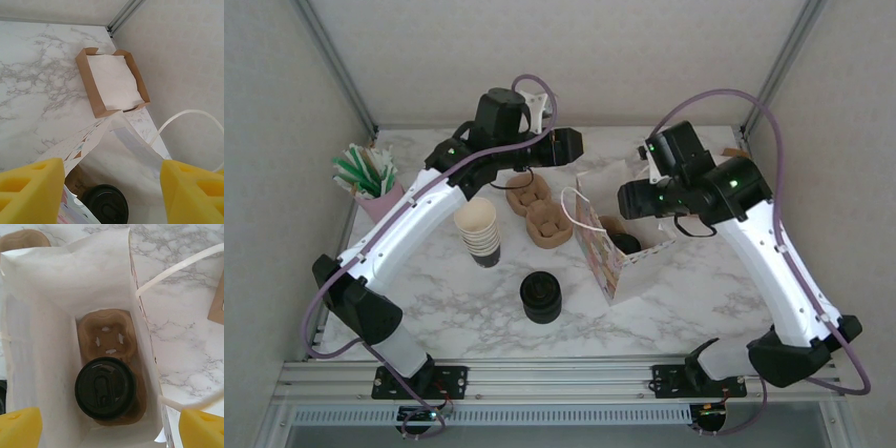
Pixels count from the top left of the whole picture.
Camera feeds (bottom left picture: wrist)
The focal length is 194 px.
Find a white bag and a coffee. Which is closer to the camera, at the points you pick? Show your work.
White bag: at (50, 288), depth ~ 22.9 cm
Coffee: at (105, 388), depth ~ 25.8 cm
Compare the depths: 22.9 < 25.8
Answer: white bag
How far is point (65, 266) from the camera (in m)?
0.199
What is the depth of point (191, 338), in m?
0.400
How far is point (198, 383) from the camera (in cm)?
38.7
